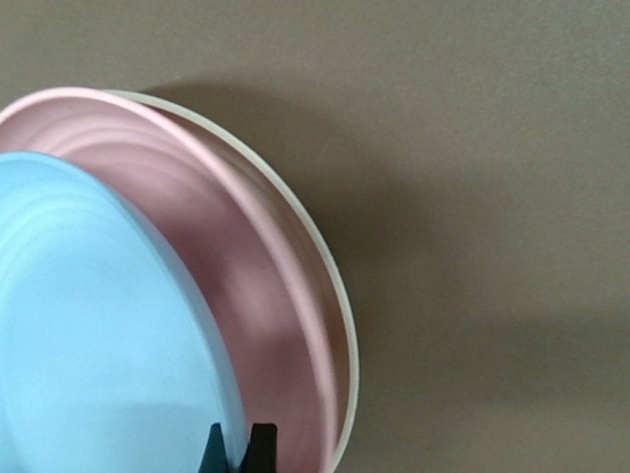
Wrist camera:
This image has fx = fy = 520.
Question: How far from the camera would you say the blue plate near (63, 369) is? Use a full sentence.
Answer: Looking through the camera, the blue plate near (63, 369) is about 20.2 cm away.

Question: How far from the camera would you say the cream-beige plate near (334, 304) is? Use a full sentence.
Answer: Looking through the camera, the cream-beige plate near (334, 304) is about 18.9 cm away.

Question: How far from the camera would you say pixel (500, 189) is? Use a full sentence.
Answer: Looking through the camera, pixel (500, 189) is about 17.8 cm away.

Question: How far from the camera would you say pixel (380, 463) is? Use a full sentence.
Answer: Looking through the camera, pixel (380, 463) is about 21.4 cm away.

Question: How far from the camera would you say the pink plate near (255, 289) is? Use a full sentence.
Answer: Looking through the camera, the pink plate near (255, 289) is about 19.0 cm away.

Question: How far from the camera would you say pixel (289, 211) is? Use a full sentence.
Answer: Looking through the camera, pixel (289, 211) is about 18.7 cm away.

